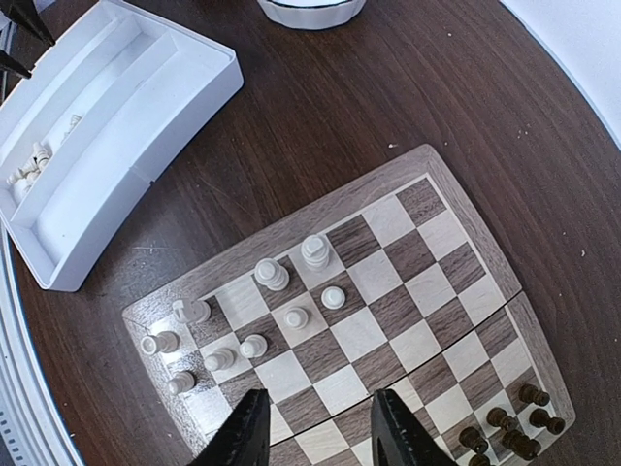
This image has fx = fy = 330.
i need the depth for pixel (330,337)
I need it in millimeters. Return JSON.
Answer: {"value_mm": 220}
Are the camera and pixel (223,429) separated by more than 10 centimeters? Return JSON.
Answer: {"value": false}
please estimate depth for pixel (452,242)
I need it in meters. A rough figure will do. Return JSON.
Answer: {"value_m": 0.23}
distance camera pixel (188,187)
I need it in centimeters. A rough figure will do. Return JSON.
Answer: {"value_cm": 27}
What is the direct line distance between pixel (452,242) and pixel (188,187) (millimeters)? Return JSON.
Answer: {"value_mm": 223}
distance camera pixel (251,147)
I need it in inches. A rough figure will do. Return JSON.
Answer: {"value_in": 11}
